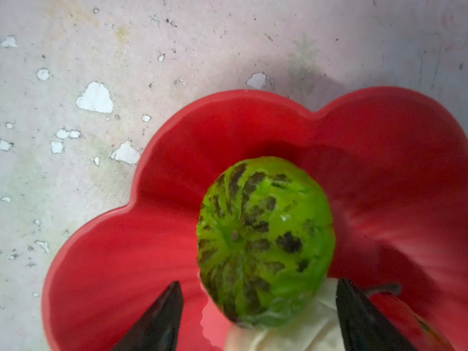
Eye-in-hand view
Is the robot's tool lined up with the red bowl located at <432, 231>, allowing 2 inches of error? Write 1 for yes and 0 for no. 0
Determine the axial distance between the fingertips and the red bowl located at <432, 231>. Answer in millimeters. 42 millimeters from the fingertips.
